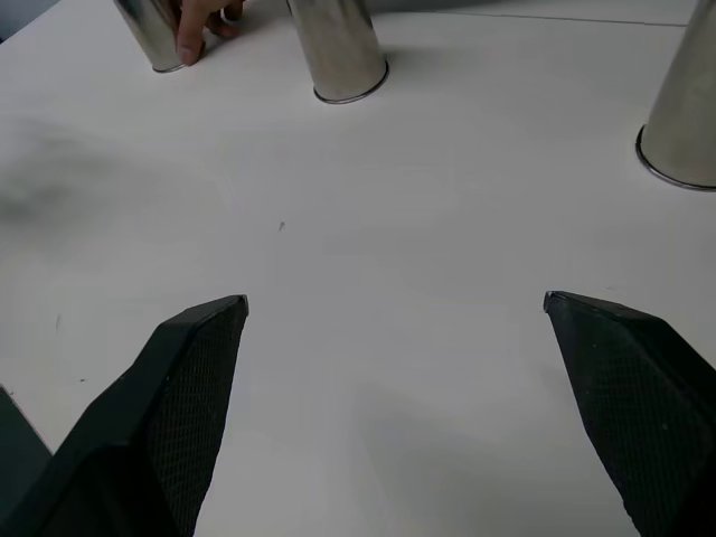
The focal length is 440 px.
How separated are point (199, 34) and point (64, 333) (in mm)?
299

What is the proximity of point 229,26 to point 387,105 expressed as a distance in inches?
9.20

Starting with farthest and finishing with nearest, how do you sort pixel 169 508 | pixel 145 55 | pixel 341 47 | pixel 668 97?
pixel 145 55, pixel 341 47, pixel 668 97, pixel 169 508

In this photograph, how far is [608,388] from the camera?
78mm

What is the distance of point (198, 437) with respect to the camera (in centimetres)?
7.1

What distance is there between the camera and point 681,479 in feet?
0.199

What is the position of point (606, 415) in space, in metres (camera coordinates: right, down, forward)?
(0.046, 0.026, 0.078)

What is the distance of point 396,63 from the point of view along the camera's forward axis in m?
0.328

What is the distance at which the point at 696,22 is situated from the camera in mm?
181

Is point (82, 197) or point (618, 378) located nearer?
point (618, 378)

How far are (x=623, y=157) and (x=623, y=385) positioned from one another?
0.196 meters

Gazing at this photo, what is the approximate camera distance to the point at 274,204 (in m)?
0.276

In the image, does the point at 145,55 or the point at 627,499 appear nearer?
the point at 627,499

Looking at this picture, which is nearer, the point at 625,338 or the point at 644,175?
the point at 625,338

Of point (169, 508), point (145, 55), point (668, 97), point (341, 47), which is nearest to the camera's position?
point (169, 508)

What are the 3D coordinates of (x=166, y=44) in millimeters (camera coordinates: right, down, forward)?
(-176, -213, 414)

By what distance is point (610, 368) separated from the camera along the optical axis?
7.7 cm

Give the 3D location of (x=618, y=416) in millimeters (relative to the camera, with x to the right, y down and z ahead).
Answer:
(45, 25, 75)

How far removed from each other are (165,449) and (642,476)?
0.072 metres

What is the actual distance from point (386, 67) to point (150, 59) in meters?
0.248

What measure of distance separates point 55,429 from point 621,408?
0.258m

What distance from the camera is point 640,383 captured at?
0.069m

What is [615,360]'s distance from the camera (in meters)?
0.076
